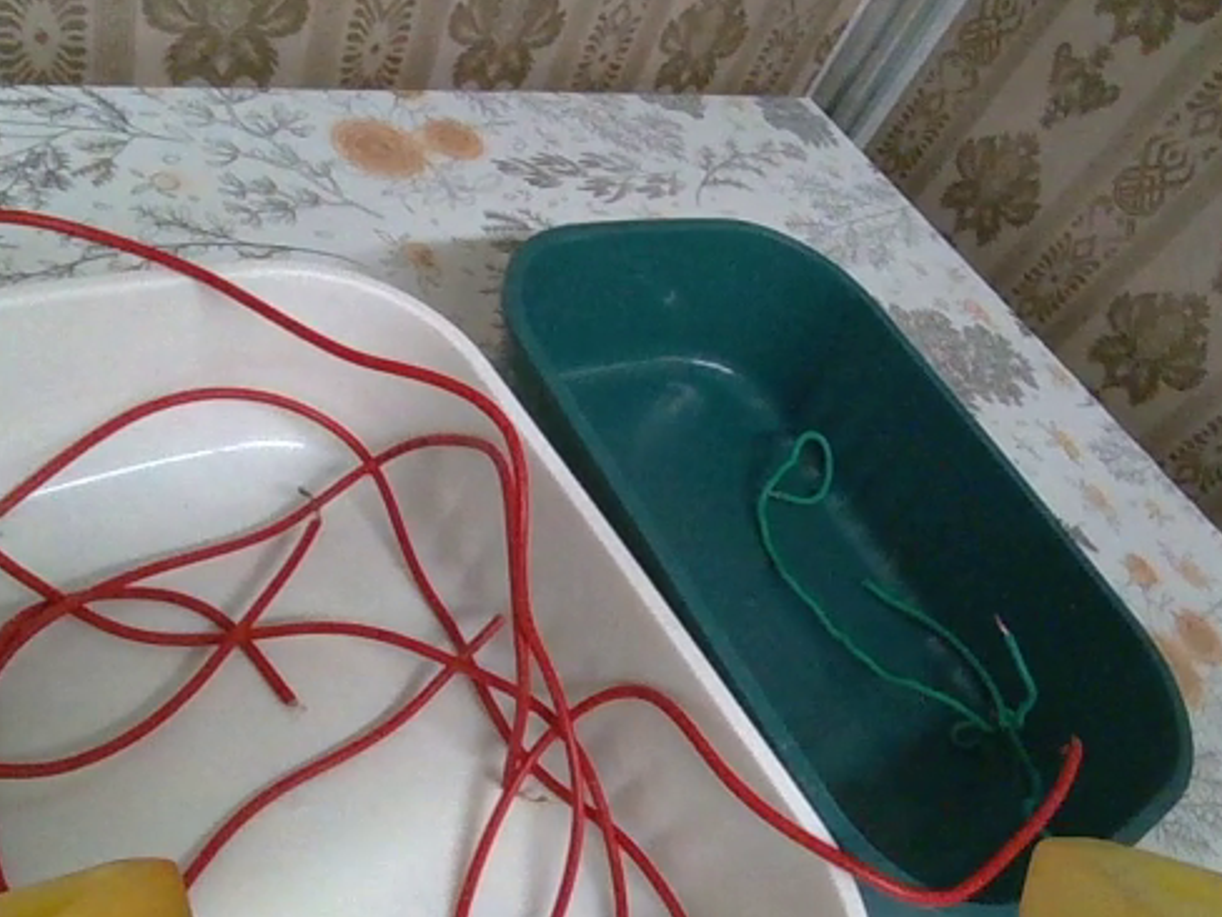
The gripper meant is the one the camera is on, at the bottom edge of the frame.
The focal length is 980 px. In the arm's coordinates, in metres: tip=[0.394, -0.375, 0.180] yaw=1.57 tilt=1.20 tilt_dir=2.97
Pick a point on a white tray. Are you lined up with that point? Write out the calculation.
White tray: at (154, 467)
Where the gripper would land if lowered vertically: below the picture
Gap right in the picture ≈ -0.076 m
Gap up in the picture ≈ 0.161 m
Picture right, in the arm's axes = (cos(yaw), sin(yaw)) = (cos(1.57), sin(1.57)) = (0.001, 1.000)
Picture up, in the arm's axes = (-sin(yaw), cos(yaw)) = (-1.000, 0.001)
Move = gap right · picture right + gap up · picture up = -0.076 · (0.001, 1.000) + 0.161 · (-1.000, 0.001) = (-0.161, -0.076) m
New position = tip + move = (0.394, -0.375) + (-0.161, -0.076) = (0.233, -0.451) m
Distance to move = √((-0.161)² + (-0.076)²) = 0.178 m
Lined up (within 0.02 m)? 0.178 ≥ 0.02, so no
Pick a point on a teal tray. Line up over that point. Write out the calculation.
Teal tray: at (629, 316)
Where the gripper would land if lowered vertically: below the picture
Gap right in the picture ≈ 0.063 m
Gap up in the picture ≈ 0.266 m
Picture right, in the arm's axes = (cos(yaw), sin(yaw)) = (cos(1.57), sin(1.57)) = (0.001, 1.000)
Picture up, in the arm's axes = (-sin(yaw), cos(yaw)) = (-1.000, 0.001)
Move = gap right · picture right + gap up · picture up = 0.063 · (0.001, 1.000) + 0.266 · (-1.000, 0.001) = (-0.266, 0.063) m
New position = tip + move = (0.394, -0.375) + (-0.266, 0.063) = (0.128, -0.312) m
Distance to move = √((-0.266)² + 0.063²) = 0.273 m
Lined up to begin with (within 0.02 m)? 0.273 ≥ 0.02, so no
